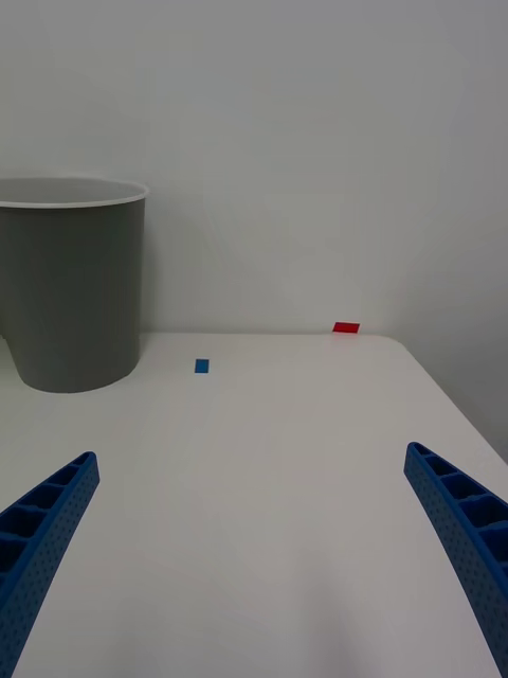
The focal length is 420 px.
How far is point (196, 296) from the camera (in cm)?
65.7
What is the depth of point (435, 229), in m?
0.64
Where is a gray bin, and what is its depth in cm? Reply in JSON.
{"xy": [71, 271], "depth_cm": 43.3}
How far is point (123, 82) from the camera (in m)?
0.51
